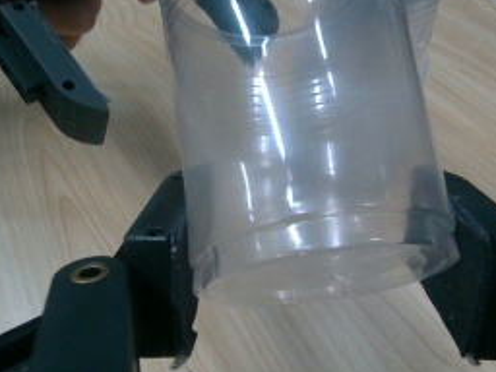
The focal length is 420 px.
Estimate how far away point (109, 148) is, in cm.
29.8
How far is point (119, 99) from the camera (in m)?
0.331
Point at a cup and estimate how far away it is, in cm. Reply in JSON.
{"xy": [322, 223], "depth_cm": 6.3}
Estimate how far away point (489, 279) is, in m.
0.071
